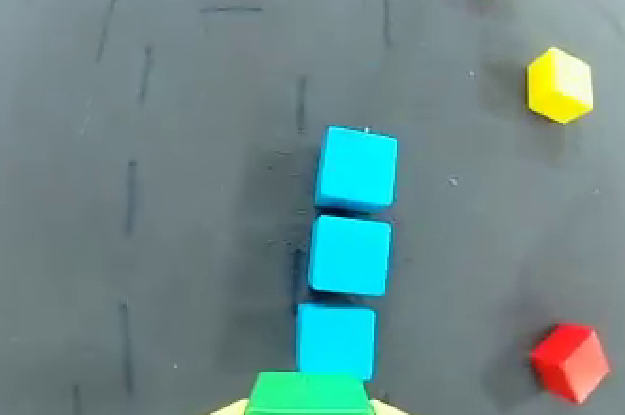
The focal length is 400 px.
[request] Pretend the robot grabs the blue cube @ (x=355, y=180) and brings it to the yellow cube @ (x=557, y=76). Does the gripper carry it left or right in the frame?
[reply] Right
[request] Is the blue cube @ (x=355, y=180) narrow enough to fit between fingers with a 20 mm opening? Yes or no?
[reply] No
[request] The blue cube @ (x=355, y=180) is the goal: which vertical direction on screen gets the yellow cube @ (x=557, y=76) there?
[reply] Down
